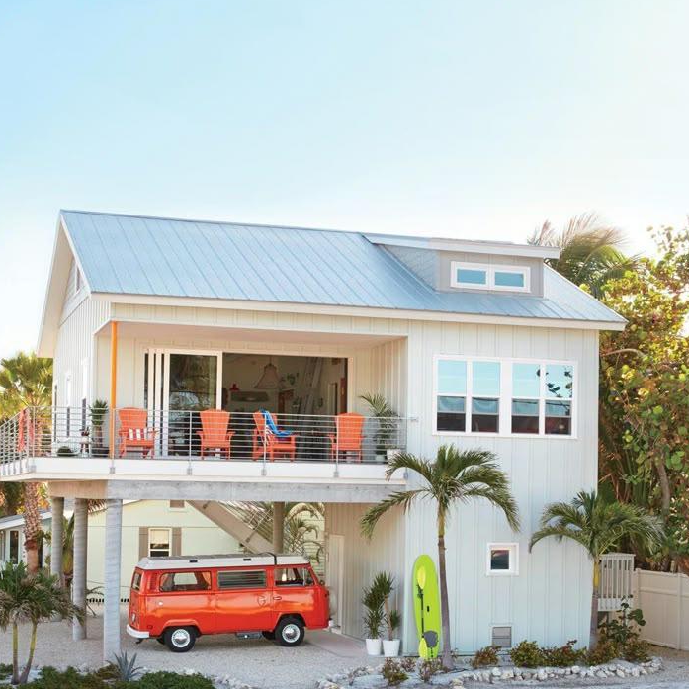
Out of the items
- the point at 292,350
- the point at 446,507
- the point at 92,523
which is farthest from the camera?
the point at 92,523

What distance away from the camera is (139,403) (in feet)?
74.2

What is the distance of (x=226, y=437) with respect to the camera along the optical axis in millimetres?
21319

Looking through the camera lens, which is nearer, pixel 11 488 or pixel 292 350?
pixel 292 350

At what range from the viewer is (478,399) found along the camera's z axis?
22.5 metres

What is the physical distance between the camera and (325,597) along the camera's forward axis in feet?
74.5

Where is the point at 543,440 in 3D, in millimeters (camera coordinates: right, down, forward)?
(4010, 1935, 22783)

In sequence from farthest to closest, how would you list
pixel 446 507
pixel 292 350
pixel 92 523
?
pixel 92 523 → pixel 292 350 → pixel 446 507

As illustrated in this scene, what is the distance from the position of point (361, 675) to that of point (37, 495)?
56.2 ft

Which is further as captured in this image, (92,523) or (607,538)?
(92,523)

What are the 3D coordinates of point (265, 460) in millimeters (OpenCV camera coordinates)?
(-1458, 2132, 20779)

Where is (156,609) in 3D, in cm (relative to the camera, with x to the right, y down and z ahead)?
(-356, 503, 2138)

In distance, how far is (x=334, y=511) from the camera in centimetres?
2573

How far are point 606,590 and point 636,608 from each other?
2.23 metres

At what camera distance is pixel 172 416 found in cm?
2275

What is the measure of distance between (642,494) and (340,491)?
1027 cm

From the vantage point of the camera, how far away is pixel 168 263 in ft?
73.8

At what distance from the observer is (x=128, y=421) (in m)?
21.2

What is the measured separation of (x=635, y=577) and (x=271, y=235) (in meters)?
11.5

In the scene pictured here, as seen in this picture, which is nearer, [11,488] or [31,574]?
[31,574]

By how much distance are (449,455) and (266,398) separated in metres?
7.19

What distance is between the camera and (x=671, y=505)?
24731 mm

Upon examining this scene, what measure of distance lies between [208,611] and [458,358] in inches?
273
